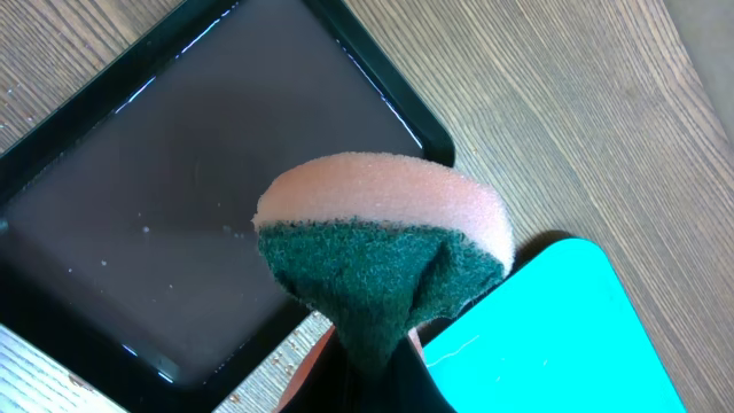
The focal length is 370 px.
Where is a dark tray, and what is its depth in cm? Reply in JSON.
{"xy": [256, 87], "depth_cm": 25.8}
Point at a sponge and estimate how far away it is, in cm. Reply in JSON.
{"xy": [393, 242], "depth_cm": 6.3}
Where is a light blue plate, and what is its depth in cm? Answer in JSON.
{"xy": [546, 350], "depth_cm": 35.0}
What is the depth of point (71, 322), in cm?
24.1
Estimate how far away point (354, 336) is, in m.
0.071
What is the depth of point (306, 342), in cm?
29.3
